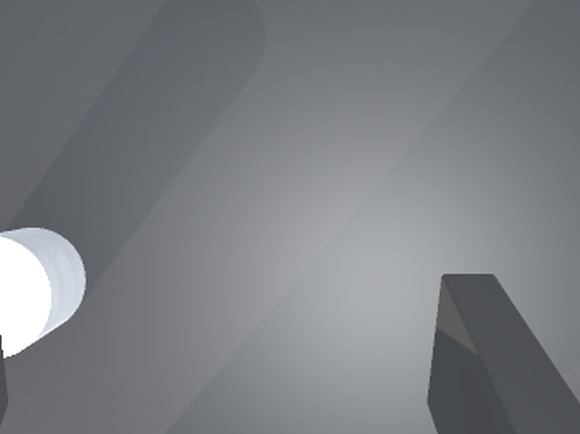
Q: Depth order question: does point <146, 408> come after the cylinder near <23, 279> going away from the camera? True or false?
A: true
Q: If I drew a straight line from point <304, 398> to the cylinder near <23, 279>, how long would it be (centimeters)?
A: The 3D distance between point <304, 398> and the cylinder near <23, 279> comes to 9.9 cm.
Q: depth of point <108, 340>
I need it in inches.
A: Looking through the camera, point <108, 340> is about 11.4 in away.
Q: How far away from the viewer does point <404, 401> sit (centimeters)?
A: In this image, the depth of point <404, 401> is roughly 29.3 cm.
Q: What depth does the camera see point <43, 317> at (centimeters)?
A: Point <43, 317> is at a depth of 24.4 cm.
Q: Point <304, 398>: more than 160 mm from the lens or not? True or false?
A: true
